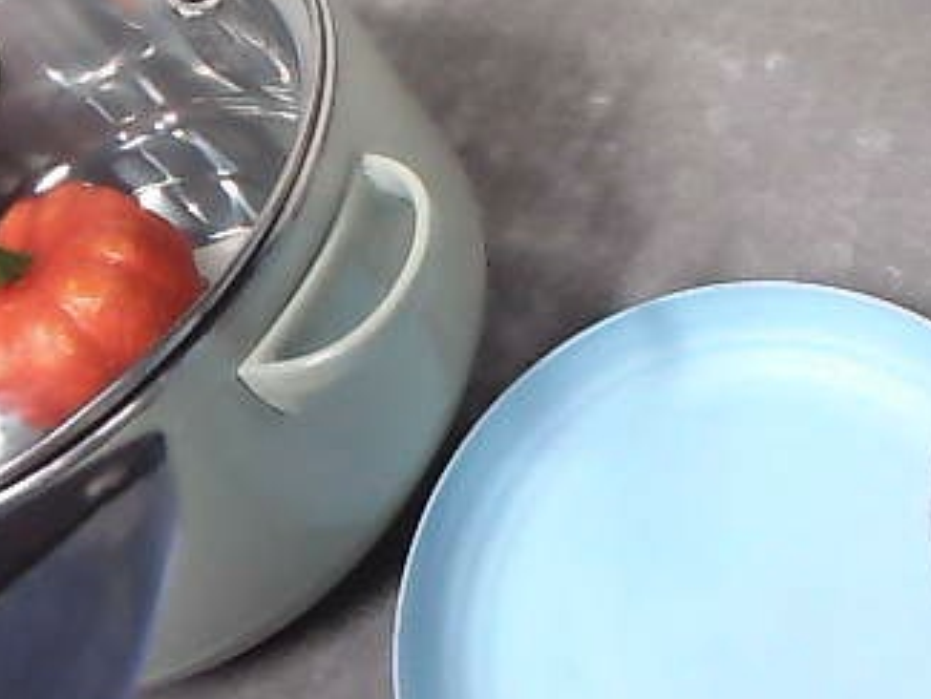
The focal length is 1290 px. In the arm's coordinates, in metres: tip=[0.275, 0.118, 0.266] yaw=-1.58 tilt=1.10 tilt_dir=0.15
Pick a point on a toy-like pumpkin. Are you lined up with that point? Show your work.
Toy-like pumpkin: at (64, 302)
Spot straight below the gripper: below the image
Gap right in the image ~ -0.194 m
Gap up in the image ~ 0.160 m
Image right, in the arm's axes = (cos(yaw), sin(yaw)) = (cos(-1.58), sin(-1.58)) = (-0.009, -1.000)
Image up, in the arm's axes = (-sin(yaw), cos(yaw)) = (1.000, -0.009)
Move = gap right * image right + gap up * image up = -0.194 * (-0.009, -1.000) + 0.160 * (1.000, -0.009) = (0.162, 0.193) m
New position = tip + move = (0.275, 0.118) + (0.162, 0.193) = (0.437, 0.311) m
Length of the move = sqrt(0.162**2 + 0.193**2) = 0.252 m
Lined up (within 0.02 m)? 0.252 >= 0.02, so no
